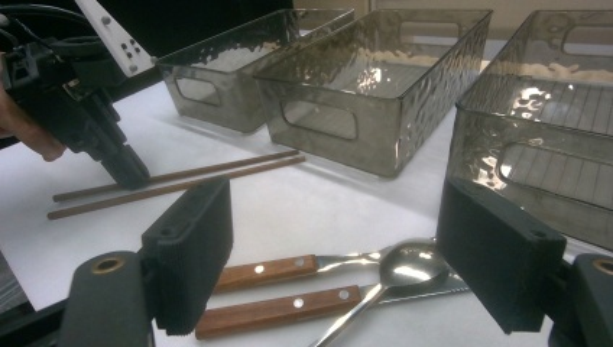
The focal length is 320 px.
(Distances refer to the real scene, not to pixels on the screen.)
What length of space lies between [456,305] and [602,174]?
0.557ft

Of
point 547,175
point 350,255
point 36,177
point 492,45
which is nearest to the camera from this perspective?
point 350,255

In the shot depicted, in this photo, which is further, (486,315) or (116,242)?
(116,242)

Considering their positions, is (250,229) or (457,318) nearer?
(457,318)

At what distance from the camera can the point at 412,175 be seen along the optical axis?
0.900 ft

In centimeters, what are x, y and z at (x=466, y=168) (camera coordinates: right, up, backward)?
(11.2, 0.4, -21.9)

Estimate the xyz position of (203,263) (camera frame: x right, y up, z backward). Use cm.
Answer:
(-2.5, -2.2, -7.5)

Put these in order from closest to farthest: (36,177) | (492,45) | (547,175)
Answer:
(547,175) → (36,177) → (492,45)

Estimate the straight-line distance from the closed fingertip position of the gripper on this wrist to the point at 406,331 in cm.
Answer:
11.3

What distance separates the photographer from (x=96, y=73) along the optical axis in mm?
240

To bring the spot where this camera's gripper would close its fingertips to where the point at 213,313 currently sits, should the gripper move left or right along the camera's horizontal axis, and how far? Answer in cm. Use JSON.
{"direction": "left", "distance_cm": 6.4}

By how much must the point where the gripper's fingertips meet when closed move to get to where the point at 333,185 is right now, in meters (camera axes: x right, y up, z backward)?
(0.015, -0.004, -0.166)

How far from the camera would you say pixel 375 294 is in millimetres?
186

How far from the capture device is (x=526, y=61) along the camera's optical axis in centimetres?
37.6

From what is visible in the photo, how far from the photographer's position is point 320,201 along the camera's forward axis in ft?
0.871

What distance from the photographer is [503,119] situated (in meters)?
0.184

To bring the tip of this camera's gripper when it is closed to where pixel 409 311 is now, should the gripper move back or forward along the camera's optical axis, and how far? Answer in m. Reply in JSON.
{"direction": "forward", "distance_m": 0.070}

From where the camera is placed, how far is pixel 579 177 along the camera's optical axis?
0.789 ft

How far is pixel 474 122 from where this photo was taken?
19.7cm

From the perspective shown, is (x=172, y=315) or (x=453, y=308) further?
(x=453, y=308)

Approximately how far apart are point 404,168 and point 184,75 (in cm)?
27.6

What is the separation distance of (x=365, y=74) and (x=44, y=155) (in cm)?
38.6

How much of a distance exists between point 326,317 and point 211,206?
136mm

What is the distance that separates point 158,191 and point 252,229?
0.384 ft

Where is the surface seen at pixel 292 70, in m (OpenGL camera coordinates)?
(-0.015, 0.115, -0.351)

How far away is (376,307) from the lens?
18.8cm

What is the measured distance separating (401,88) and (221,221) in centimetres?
37.3
